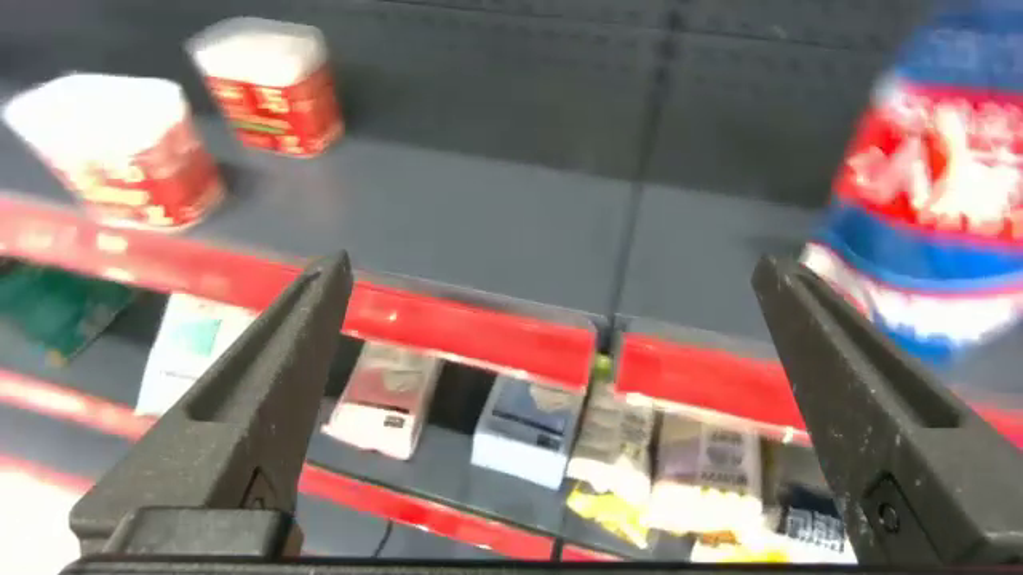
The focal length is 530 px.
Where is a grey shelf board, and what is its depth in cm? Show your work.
Location: (499, 229)
Edge pixels: (227, 184), (617, 251)
Size in the image = sqrt((617 - 227)^2 + (251 - 184)^2) = 396 px
Actual size ≈ 29.2 cm
Distance from the camera = focal length * actual size / size in the image = 530 * 29.2 / 396 = 39.1 cm
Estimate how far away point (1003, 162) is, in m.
0.217
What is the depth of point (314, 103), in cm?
39.7
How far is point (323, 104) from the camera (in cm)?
40.7
